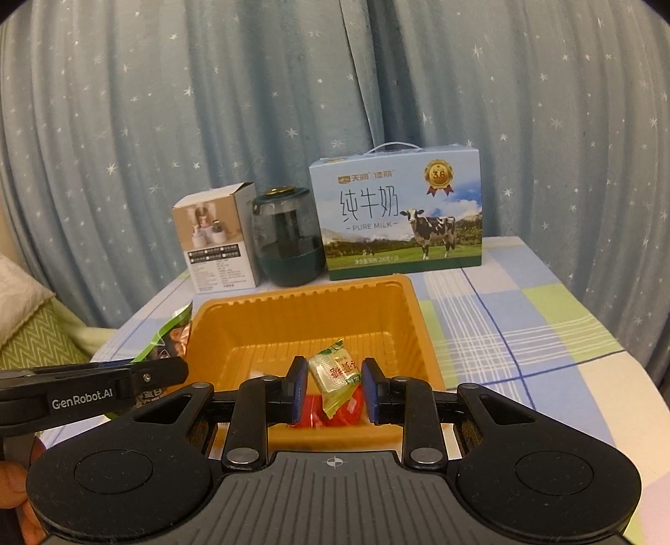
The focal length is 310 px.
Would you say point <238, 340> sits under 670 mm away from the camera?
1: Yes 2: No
1: Yes
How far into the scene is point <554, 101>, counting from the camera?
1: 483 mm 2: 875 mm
1: 483 mm
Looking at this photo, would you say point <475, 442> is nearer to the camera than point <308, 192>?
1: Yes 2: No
1: Yes
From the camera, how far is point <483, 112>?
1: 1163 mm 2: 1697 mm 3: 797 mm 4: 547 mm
4: 547 mm
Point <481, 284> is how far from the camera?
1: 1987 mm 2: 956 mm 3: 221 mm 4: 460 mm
4: 460 mm
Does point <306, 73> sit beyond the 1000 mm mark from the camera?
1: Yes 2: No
2: No
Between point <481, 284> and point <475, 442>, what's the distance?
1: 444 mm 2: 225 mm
1: 444 mm
